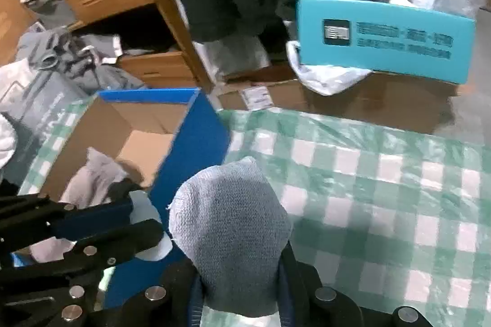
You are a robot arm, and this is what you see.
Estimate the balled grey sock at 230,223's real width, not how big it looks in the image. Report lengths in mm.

Approx. 40 millimeters.

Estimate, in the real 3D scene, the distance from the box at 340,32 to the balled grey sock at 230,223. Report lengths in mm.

Approx. 466 millimeters.

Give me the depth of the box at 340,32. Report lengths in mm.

Approx. 430 millimeters.

